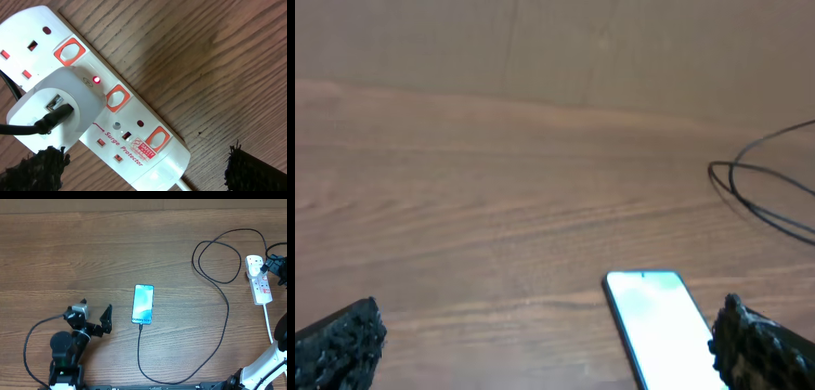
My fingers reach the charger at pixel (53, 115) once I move 0.054 m to the left, 0.019 m up and 0.013 m forward.
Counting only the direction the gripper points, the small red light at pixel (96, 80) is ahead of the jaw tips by 0.067 m.
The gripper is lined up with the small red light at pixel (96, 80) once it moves 0.044 m to the left and 0.021 m up.
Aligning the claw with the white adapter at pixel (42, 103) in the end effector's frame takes 0.071 m to the left and 0.017 m up.
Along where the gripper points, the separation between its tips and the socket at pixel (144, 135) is 0.057 m.
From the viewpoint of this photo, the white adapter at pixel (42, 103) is 0.116 m away.
